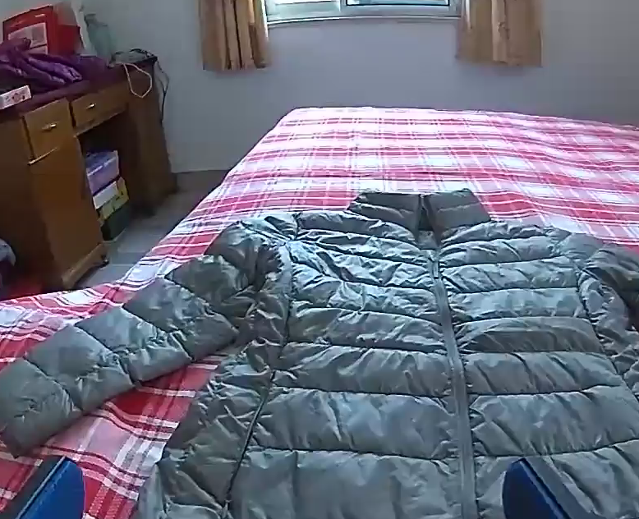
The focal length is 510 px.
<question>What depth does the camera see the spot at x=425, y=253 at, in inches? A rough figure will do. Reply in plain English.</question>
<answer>In camera coordinates, the spot at x=425, y=253 has a depth of 27 in.</answer>
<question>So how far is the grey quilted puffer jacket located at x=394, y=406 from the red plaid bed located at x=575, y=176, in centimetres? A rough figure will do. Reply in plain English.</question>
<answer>Taking depth into account, the grey quilted puffer jacket located at x=394, y=406 and the red plaid bed located at x=575, y=176 are 84 cm apart.</answer>
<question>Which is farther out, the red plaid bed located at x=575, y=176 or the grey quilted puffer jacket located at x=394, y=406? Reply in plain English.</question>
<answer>Depth comparison of the red plaid bed located at x=575, y=176 and the grey quilted puffer jacket located at x=394, y=406: the farther is the red plaid bed.</answer>
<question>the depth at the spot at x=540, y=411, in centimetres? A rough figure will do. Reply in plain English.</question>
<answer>From the lens, the spot at x=540, y=411 is about 40 cm away.</answer>
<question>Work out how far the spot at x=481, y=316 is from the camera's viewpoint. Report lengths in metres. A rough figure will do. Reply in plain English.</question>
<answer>The estimated depth of the spot at x=481, y=316 from the camera is 0.53 m.</answer>
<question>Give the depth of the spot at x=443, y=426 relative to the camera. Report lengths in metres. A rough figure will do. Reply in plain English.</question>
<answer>From the viewpoint of this photo, the spot at x=443, y=426 is 0.40 m away.</answer>
